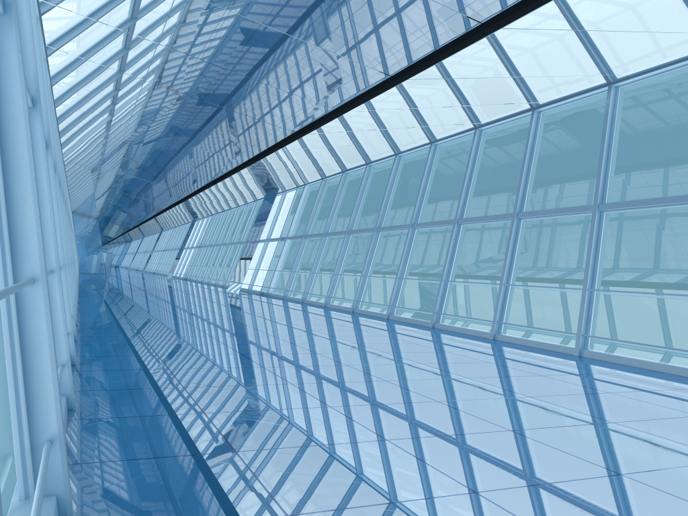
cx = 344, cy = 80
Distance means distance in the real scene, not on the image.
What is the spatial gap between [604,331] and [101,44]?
4847 centimetres

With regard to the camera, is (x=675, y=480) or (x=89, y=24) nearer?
(x=675, y=480)

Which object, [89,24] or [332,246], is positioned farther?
[332,246]

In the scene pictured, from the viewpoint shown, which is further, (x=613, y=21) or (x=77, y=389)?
(x=613, y=21)

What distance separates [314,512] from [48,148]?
16.6 feet

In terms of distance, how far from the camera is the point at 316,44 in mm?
7297

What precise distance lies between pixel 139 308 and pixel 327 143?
599 centimetres

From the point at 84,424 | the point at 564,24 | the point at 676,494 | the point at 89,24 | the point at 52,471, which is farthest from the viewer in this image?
the point at 89,24

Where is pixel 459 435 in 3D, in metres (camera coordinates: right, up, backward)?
(0.80, -2.45, -3.93)

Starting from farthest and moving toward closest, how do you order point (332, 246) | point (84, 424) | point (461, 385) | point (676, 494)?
point (332, 246) → point (461, 385) → point (84, 424) → point (676, 494)

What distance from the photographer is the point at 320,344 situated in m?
8.40

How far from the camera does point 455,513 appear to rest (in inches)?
103

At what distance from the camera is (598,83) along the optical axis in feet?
33.1

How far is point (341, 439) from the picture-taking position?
3.70 meters

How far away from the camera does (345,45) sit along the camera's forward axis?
713cm

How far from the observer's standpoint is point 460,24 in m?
6.05

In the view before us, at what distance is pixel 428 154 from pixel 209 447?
40.6 ft

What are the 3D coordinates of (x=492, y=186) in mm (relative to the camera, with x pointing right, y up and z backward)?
(11794, -8377, -45080)

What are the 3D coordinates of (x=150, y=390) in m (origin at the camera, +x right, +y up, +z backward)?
(-1.66, -2.65, -4.88)

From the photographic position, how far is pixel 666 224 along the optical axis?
164 feet

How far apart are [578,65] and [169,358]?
6.69m

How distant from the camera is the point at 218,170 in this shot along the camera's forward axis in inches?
639

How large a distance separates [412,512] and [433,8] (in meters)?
4.30
